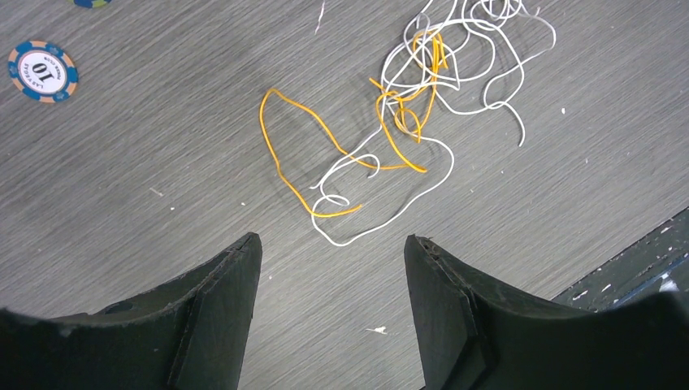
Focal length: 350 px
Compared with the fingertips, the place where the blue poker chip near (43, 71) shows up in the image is higher.
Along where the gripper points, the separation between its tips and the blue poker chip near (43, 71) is 0.138 m.
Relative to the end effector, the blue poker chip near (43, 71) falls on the left.
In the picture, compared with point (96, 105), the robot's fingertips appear lower.
